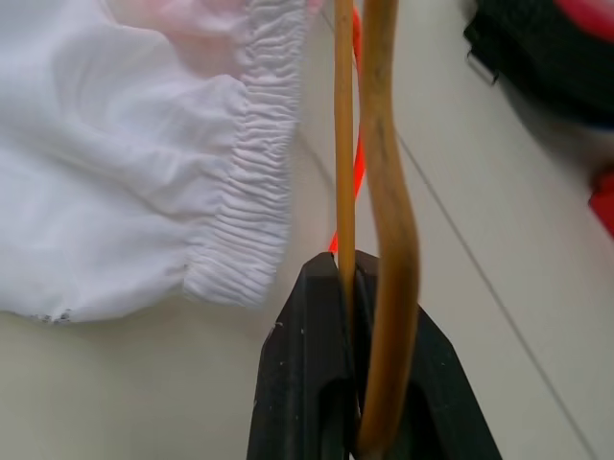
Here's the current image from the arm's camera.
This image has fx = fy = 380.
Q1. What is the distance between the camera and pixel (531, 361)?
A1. 23.8cm.

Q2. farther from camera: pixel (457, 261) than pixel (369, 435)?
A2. Yes.

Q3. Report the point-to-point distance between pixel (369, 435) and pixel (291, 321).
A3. 2.2cm.

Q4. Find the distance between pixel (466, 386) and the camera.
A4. 6.0cm.

